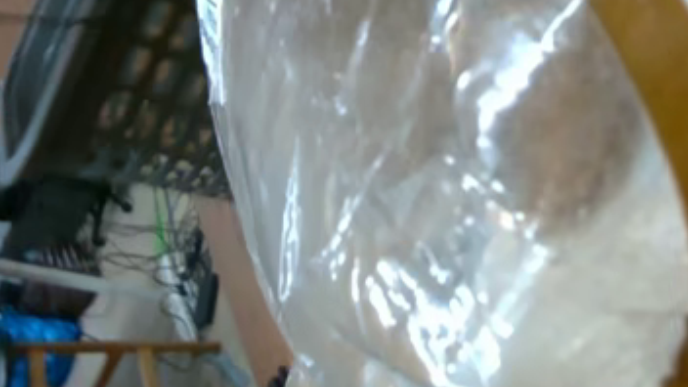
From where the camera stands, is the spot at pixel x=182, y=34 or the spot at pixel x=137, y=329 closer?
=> That's the spot at pixel x=182, y=34.
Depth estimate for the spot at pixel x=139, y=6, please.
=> It's roughly 45 centimeters from the lens.
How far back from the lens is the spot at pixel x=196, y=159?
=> Roughly 54 centimeters from the viewpoint.
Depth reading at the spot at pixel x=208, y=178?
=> I'd estimate 56 centimeters.
